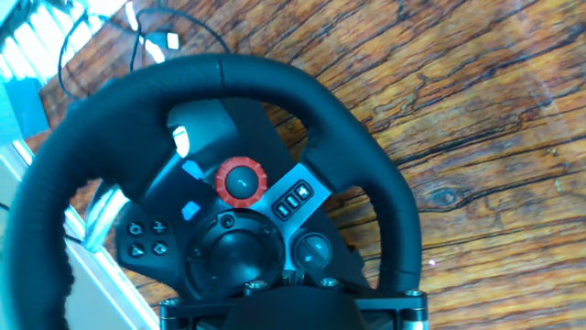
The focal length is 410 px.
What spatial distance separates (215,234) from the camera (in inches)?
11.06

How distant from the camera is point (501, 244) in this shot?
1.262 feet

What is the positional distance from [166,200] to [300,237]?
0.097 meters

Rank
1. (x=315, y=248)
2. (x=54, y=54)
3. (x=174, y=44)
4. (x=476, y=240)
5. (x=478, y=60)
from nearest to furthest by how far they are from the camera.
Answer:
(x=315, y=248), (x=478, y=60), (x=476, y=240), (x=174, y=44), (x=54, y=54)

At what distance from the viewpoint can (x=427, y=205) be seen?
1.299 feet

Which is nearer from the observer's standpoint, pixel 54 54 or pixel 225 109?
pixel 225 109

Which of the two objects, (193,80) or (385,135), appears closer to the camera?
(193,80)

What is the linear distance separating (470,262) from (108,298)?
1.984 m

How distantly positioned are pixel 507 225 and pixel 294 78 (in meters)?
0.243

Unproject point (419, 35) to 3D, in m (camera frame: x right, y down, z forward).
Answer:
(0.099, -0.109, 0.335)

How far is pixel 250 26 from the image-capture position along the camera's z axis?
0.386 meters

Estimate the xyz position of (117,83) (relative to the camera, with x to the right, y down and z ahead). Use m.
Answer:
(-0.106, -0.052, 0.246)

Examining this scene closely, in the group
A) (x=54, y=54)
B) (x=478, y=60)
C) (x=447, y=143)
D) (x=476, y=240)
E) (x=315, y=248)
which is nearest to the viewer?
(x=315, y=248)

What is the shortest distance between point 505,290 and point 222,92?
331mm

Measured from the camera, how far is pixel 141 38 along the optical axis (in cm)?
43.8

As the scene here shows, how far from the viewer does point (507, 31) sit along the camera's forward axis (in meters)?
0.310

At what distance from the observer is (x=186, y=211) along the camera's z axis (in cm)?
27.3

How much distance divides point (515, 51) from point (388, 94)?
0.333ft

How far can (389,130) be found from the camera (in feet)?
1.241

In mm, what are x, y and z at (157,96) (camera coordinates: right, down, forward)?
(-84, -45, 250)

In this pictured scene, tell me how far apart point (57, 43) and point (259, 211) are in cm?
36.6

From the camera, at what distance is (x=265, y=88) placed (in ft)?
0.888

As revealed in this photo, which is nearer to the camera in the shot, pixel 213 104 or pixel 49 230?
pixel 49 230
